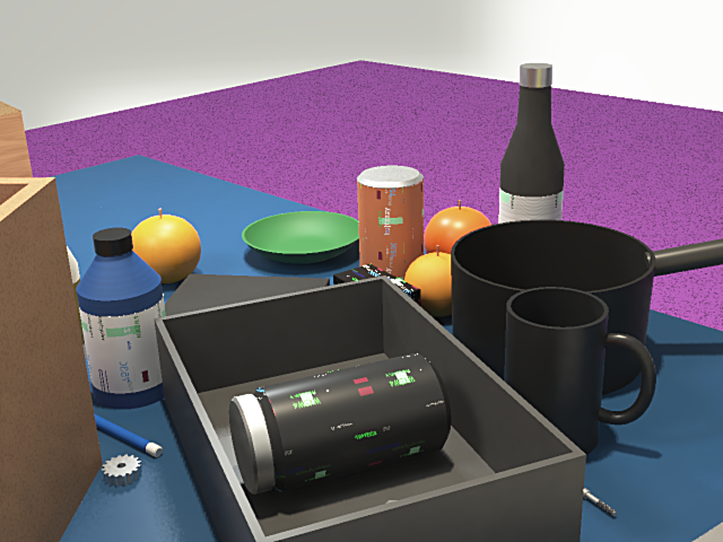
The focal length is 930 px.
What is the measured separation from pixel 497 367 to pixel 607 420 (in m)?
0.111

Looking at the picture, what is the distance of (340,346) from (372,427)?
0.620 feet

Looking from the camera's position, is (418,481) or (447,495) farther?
(418,481)

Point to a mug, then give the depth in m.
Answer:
(568, 360), 0.637 m

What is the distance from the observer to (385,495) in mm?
633

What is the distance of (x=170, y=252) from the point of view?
3.130ft

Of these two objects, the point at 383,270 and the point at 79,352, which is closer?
the point at 79,352

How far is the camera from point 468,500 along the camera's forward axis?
20.58 inches

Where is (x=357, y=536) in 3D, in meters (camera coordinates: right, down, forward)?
(-0.002, 0.144, 0.502)

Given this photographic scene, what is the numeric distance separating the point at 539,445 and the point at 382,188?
1.226ft

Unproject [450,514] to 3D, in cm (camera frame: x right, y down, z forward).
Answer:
(5.0, 13.7, 52.1)

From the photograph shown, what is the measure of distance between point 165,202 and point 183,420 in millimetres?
626

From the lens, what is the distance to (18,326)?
0.545 metres

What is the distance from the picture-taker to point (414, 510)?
51.0cm

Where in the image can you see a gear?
(122, 470)

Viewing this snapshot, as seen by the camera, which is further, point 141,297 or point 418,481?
point 141,297

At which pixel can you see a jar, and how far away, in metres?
(339, 422), 0.615 metres

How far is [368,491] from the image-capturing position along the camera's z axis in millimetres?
637

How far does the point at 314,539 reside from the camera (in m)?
0.491

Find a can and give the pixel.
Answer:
(391, 218)

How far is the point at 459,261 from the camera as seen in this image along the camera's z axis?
82.3 centimetres
